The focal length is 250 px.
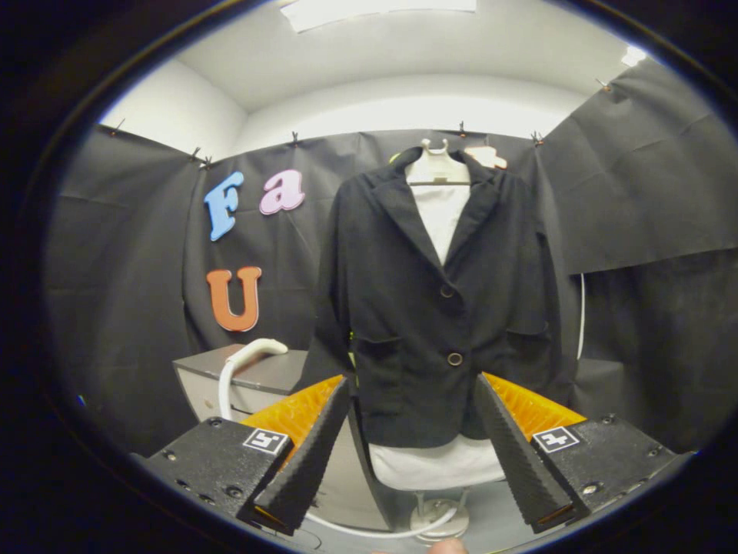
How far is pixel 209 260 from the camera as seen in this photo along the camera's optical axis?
935mm

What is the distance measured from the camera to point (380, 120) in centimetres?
93.9

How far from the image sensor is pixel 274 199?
93.1cm

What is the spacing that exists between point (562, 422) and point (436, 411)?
0.973 ft

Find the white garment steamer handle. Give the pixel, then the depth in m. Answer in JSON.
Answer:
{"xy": [248, 355], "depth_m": 0.560}

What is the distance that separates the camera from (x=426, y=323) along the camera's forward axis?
1.158 ft

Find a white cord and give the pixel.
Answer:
(582, 315)

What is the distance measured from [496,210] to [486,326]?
0.236 m

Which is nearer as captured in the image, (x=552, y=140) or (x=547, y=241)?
(x=547, y=241)

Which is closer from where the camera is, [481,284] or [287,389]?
[481,284]

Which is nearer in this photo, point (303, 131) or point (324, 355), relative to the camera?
point (324, 355)

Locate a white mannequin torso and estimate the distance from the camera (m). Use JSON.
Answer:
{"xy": [440, 211], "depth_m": 0.402}

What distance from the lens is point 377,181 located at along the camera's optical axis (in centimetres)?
42.9

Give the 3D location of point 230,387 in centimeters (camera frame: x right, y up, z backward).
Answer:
(-31.1, -25.9, -41.3)

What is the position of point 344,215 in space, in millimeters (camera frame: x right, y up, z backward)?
(-47, 129, -440)

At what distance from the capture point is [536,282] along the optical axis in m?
0.346

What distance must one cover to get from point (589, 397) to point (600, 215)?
778 mm

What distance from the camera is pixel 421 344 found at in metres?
0.346

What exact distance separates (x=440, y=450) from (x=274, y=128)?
4.987ft

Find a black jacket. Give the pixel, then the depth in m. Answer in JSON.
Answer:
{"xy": [439, 308], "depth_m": 0.355}

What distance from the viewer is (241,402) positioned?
1.330 ft
